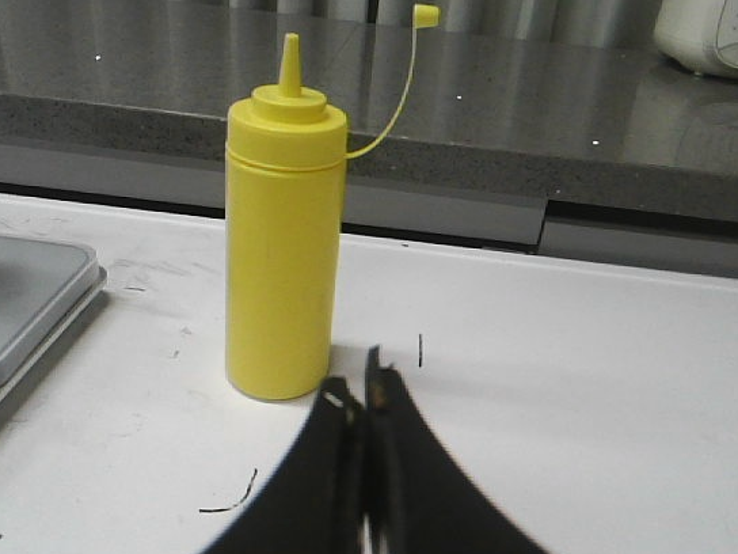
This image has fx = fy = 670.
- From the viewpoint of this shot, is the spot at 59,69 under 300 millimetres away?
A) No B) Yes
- A
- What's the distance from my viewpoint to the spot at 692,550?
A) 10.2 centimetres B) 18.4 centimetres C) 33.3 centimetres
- C
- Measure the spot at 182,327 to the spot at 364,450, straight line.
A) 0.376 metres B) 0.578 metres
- A
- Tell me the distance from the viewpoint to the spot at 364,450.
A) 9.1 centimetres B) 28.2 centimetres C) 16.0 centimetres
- A
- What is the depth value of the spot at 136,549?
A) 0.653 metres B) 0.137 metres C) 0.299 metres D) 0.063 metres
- C
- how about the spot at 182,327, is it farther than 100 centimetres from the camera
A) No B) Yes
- A
